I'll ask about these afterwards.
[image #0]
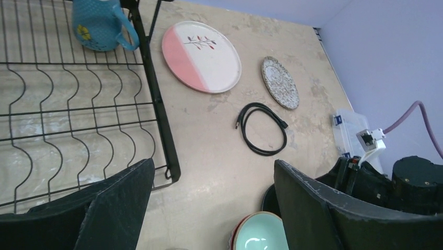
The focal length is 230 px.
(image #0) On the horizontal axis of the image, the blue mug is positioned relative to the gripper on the left.
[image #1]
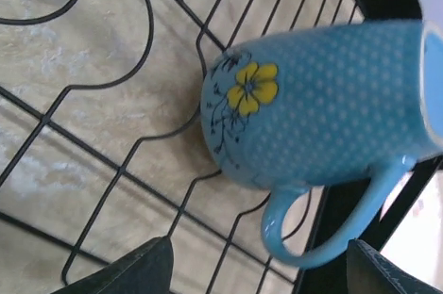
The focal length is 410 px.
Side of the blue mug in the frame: right.
